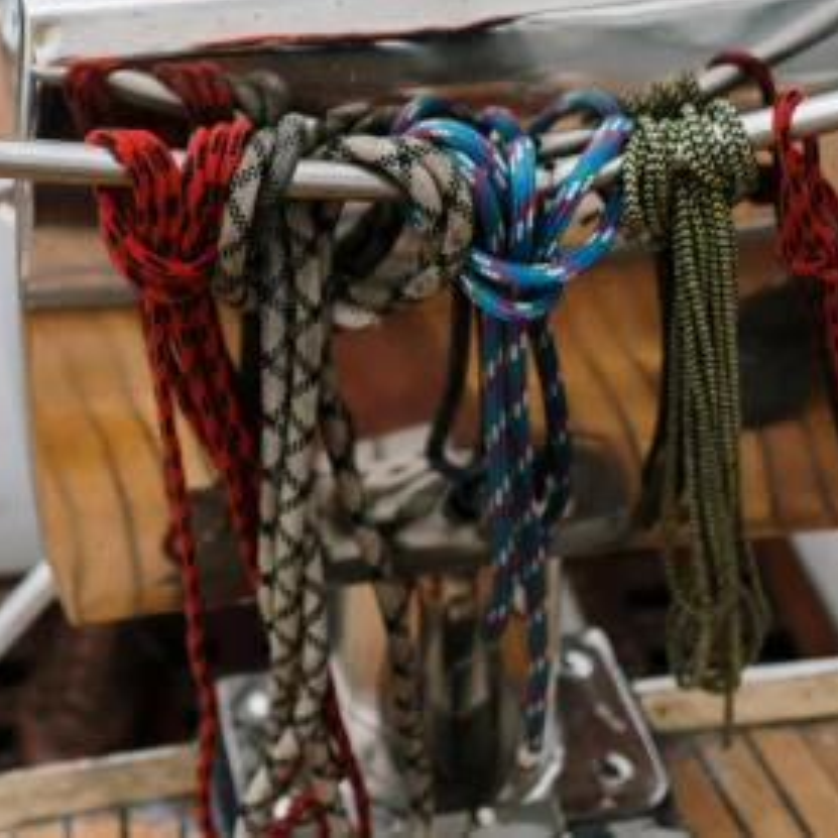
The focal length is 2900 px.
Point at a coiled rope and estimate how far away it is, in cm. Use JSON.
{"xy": [183, 340], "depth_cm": 148.4}
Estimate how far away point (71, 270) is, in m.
1.50
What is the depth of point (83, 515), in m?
1.59
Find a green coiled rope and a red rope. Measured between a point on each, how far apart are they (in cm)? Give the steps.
Green coiled rope: at (697, 379), depth ≈ 150.6 cm
Red rope: at (827, 273), depth ≈ 149.1 cm
Difference across the image ≈ 8.5 cm
Depth difference = 150.6 − 149.1 = 1.5 cm
Distance = √(difference across the image² + depth difference²) = √(8.5² + 1.5²) = 8.6 cm
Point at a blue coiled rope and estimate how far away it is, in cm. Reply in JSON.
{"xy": [524, 337], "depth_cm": 150.1}
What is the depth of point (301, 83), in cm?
148.1
